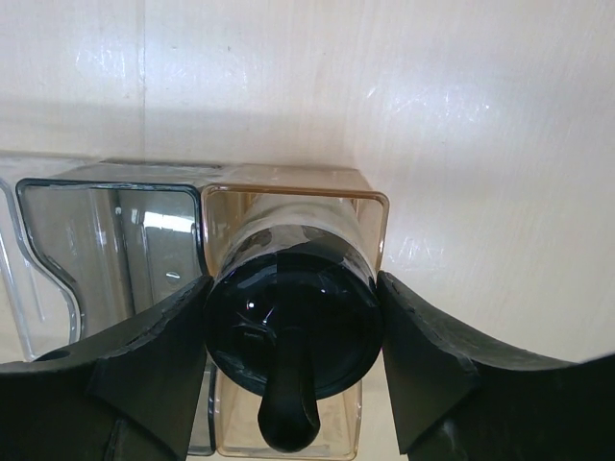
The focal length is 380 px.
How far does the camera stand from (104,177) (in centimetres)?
20.5

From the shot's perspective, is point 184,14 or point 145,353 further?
point 184,14

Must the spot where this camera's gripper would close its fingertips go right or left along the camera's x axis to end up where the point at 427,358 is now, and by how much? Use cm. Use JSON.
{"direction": "right", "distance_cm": 3.1}

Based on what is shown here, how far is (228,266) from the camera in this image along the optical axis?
0.13m

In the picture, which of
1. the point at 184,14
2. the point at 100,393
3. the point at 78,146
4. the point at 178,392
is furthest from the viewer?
the point at 78,146

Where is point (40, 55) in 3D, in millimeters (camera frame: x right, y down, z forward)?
(-142, -94, 198)

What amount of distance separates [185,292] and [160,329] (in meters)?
0.03

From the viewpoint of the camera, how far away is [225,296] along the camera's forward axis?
0.394 feet

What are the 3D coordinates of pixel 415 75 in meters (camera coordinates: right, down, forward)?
(0.056, -0.084, 0.200)

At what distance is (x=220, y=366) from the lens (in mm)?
129

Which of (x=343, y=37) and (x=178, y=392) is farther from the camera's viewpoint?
(x=343, y=37)

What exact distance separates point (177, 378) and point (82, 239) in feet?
0.57

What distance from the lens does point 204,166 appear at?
0.721 feet

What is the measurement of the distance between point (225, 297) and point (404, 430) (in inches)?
2.56

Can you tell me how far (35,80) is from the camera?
20.3cm

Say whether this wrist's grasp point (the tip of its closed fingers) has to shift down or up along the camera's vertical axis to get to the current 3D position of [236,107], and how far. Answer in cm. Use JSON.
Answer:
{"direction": "up", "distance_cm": 8.8}

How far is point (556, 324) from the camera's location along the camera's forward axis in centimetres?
25.6

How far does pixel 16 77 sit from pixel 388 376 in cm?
23.9

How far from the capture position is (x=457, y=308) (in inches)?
9.91

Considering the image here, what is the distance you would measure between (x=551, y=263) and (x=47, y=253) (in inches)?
11.41

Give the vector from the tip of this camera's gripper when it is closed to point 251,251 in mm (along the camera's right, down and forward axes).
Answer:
(-14, -13, -25)

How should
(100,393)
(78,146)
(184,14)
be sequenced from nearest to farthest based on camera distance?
(100,393) < (184,14) < (78,146)

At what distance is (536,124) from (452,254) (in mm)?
87

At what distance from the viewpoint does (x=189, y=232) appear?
0.23m

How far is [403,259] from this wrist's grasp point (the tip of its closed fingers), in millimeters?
111

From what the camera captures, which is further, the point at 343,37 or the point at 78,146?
the point at 78,146

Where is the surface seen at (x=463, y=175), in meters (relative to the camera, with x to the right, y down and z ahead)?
(0.089, -0.034, 0.219)
